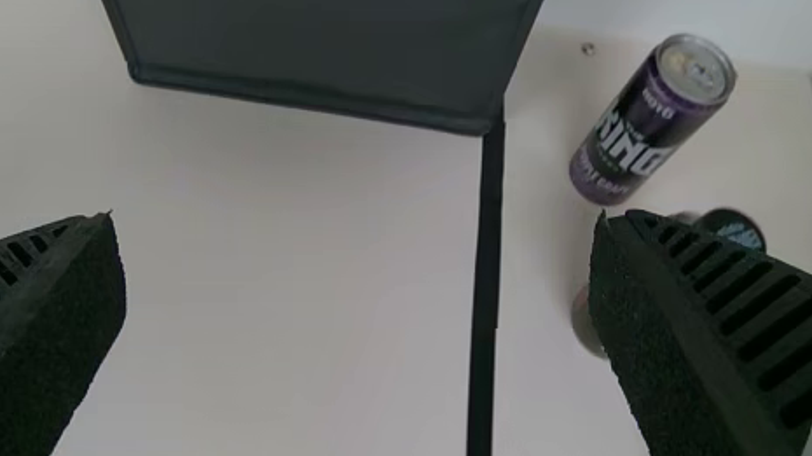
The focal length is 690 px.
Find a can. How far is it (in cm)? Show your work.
Pixel: (650, 121)
Edge pixels: (620, 92), (676, 148)
Size in the image = √((676 - 620)² + (148 - 92)²) = 79 px
Real size ≈ 5.3 cm
Distance from the camera = focal length × real size / size in the image = 690 × 5.3 / 79 = 46.3 cm
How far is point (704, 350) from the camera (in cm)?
7.9
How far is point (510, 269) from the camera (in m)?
0.522
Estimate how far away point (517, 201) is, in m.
0.549
